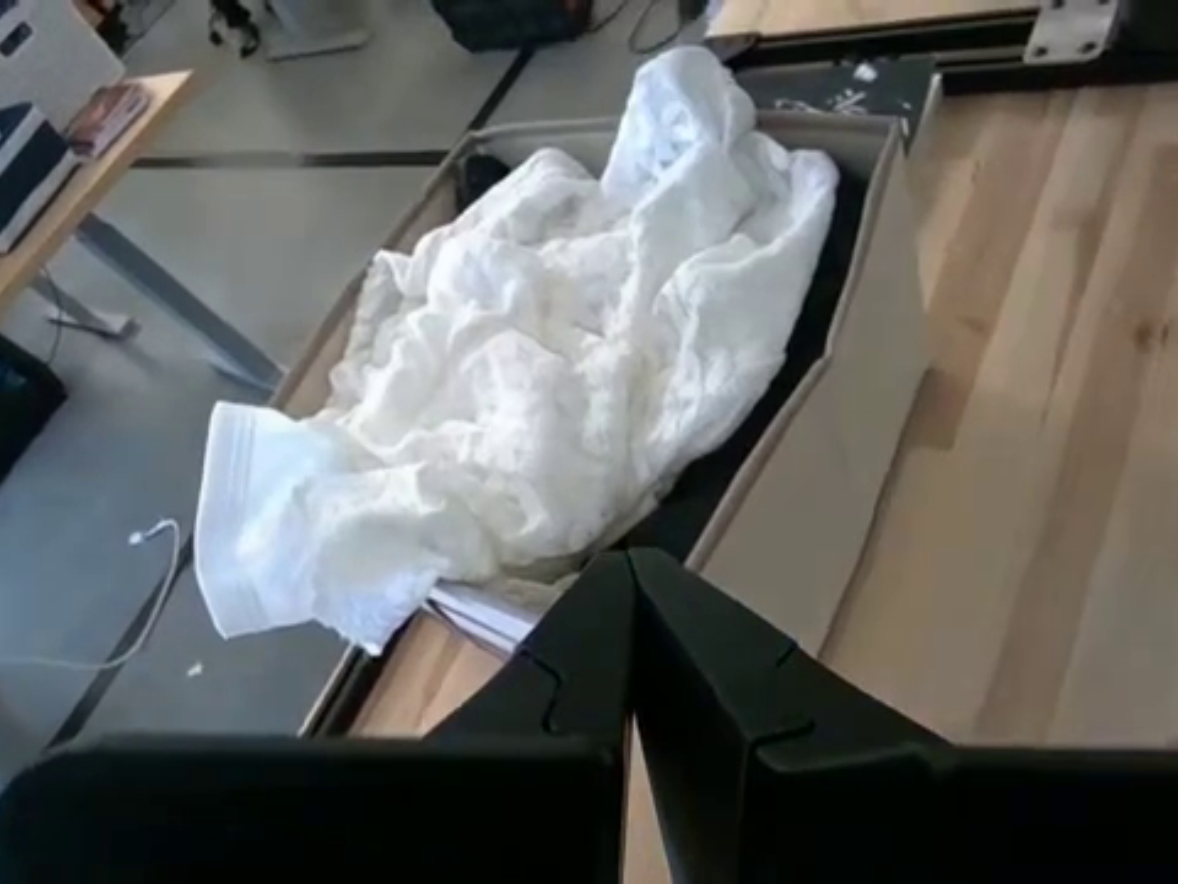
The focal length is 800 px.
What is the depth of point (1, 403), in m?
2.618
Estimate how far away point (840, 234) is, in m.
0.407
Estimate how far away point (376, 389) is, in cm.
45.3
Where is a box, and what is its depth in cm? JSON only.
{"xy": [766, 511], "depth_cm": 34.9}
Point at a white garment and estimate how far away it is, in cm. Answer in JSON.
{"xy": [565, 357], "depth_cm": 43.9}
